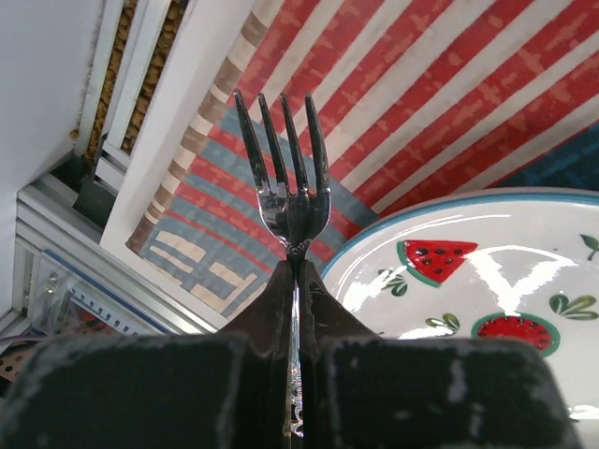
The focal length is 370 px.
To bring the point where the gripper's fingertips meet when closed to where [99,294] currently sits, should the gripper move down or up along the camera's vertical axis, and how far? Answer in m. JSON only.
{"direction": "down", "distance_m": 0.048}

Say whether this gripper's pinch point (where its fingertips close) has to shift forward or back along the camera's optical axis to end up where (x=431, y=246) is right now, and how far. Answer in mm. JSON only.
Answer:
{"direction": "forward", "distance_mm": 21}

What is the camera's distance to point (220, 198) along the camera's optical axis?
20.4 centimetres

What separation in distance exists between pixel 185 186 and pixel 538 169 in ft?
0.55

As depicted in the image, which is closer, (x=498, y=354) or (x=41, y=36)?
(x=498, y=354)

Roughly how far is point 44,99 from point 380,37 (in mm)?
223

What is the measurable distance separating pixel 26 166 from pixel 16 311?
289 millimetres

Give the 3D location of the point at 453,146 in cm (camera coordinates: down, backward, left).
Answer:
(-3.2, -14.6, -6.1)

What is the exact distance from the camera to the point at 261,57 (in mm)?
140

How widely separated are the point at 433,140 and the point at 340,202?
0.179ft

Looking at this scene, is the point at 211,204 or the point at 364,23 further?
the point at 211,204

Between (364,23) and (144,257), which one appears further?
(144,257)

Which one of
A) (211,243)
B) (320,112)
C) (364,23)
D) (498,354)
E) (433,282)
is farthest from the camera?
(211,243)

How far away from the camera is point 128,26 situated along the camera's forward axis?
22.0 centimetres

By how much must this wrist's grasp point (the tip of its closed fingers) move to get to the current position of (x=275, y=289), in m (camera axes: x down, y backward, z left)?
(0.001, 0.038, 0.006)

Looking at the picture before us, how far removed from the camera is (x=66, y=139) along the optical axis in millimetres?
291

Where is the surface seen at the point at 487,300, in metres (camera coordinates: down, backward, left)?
(0.038, -0.182, -0.093)

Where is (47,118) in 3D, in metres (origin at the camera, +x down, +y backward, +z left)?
(-0.074, -0.251, 0.178)

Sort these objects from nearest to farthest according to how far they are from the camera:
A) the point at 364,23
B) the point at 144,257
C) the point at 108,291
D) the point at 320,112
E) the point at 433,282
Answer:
1. the point at 364,23
2. the point at 320,112
3. the point at 433,282
4. the point at 144,257
5. the point at 108,291

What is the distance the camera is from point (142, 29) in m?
0.18

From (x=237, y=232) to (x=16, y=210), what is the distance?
0.22 meters

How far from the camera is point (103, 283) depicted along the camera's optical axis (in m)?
0.34

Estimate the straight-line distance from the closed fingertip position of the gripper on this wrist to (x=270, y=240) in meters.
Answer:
0.07

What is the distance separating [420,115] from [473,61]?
0.03 metres

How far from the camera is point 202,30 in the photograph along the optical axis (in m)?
0.15

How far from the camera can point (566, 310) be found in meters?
0.17

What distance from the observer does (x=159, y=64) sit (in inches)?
7.69
